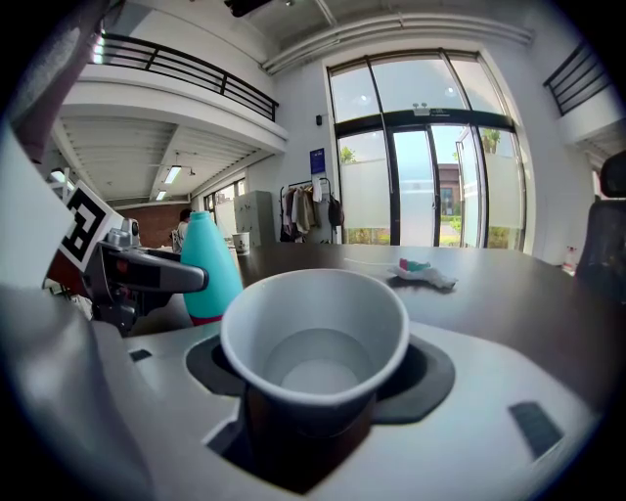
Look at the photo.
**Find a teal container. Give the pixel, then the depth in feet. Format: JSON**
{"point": [211, 270], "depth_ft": 0.5}

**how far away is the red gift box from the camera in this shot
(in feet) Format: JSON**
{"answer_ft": null}

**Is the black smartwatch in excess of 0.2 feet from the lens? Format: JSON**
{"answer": null}

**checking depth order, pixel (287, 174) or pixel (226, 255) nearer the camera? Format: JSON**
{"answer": "pixel (226, 255)"}

